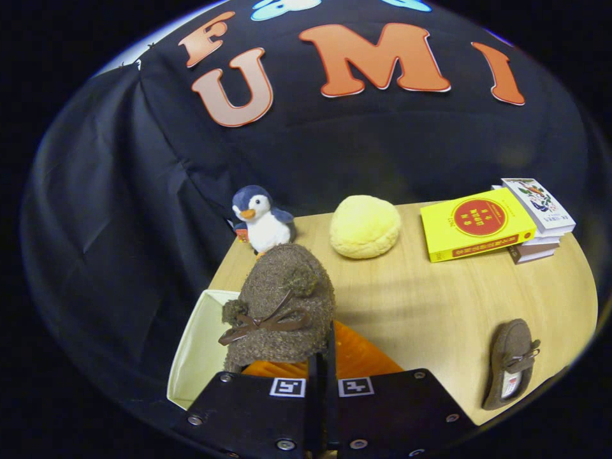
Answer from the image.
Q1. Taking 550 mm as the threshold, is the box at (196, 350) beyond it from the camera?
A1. No.

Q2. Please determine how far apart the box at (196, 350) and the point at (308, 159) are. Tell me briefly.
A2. Approximately 654 mm.

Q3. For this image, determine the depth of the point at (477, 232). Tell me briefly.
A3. 335 mm.

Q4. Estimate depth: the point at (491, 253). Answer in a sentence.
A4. I'd say 338 mm.

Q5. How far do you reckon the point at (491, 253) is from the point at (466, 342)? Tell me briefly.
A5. About 247 mm.

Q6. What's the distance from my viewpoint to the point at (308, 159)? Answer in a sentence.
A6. The depth is 643 mm.

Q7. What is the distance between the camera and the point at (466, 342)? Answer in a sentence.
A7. Its depth is about 232 mm.

